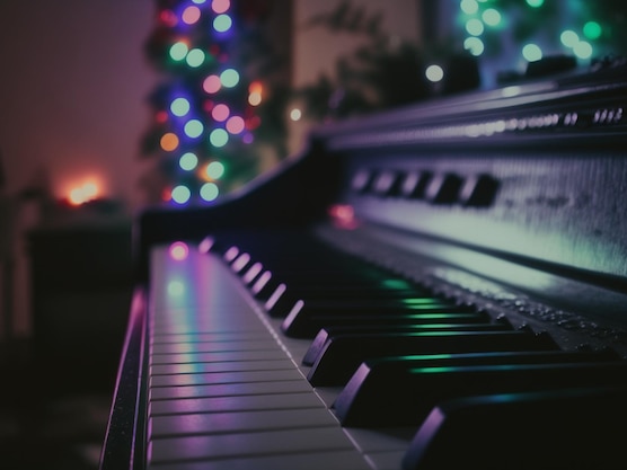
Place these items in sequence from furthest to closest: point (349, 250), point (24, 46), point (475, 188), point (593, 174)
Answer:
point (24, 46) → point (349, 250) → point (475, 188) → point (593, 174)

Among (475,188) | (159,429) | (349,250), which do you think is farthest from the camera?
(349,250)

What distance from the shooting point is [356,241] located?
1.74 metres

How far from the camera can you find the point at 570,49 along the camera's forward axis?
2.09 meters

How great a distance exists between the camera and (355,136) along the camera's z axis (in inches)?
73.8

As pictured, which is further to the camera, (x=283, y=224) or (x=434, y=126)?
(x=283, y=224)

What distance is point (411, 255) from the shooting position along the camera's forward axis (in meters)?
1.52

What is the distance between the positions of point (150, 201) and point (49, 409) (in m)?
1.71

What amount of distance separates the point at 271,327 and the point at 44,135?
13.6ft

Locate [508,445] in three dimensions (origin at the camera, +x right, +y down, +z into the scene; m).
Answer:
(0.14, 0.16, 0.53)

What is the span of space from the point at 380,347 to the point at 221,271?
2.84 ft

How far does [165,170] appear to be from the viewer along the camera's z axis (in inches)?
189

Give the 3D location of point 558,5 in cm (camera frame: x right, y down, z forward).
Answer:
(81, -76, 238)

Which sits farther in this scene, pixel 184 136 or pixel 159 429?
pixel 184 136

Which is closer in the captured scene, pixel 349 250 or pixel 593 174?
pixel 593 174

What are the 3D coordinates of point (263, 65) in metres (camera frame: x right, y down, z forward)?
(-0.34, -1.14, 4.86)

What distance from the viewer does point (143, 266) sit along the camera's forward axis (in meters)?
1.99

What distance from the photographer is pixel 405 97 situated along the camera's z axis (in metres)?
2.58

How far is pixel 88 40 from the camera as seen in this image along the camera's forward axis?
15.7ft

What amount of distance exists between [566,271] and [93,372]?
334 centimetres

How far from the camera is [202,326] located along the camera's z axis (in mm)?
1101

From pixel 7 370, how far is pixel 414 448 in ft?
13.0

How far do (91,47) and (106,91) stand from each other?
0.99 feet
